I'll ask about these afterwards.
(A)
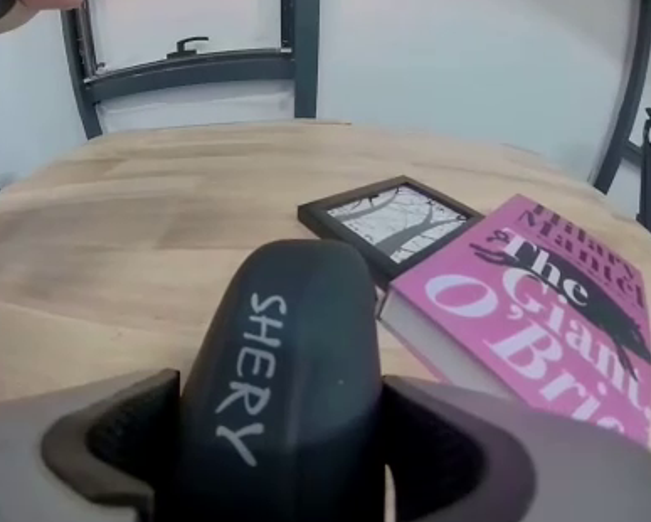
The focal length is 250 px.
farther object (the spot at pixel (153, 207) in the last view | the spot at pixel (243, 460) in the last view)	The spot at pixel (153, 207) in the last view.
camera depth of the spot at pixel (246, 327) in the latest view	89 mm.
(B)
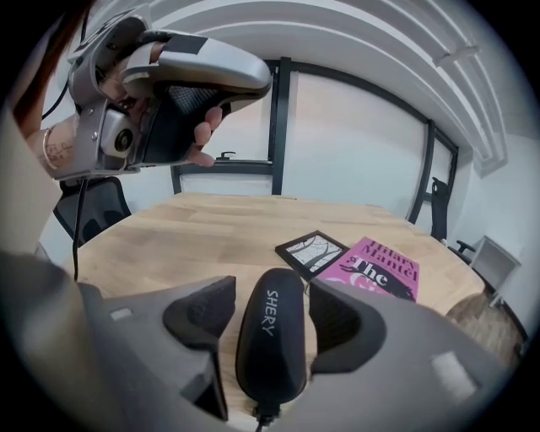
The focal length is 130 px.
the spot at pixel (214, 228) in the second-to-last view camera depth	206 mm.
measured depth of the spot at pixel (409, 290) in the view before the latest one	127 mm.
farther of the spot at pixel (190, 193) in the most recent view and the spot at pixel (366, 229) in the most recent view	The spot at pixel (190, 193) in the most recent view.
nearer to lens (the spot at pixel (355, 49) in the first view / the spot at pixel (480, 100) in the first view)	The spot at pixel (355, 49) in the first view.
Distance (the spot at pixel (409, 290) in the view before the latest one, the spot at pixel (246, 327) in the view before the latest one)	80 mm.
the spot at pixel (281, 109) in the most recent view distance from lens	741 mm.
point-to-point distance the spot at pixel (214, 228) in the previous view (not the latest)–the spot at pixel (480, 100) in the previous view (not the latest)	1183 mm.
